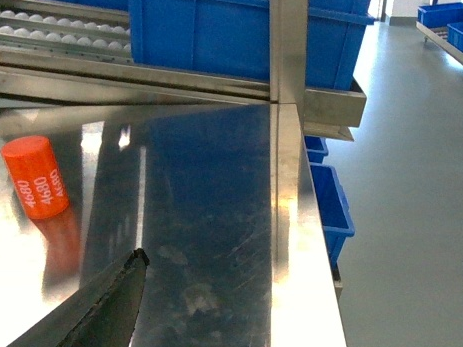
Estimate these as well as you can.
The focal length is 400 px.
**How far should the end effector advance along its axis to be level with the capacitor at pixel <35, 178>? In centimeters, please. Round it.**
28 cm.

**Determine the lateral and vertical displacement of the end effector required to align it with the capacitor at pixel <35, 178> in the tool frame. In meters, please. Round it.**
Left 0.26 m, down 0.15 m.

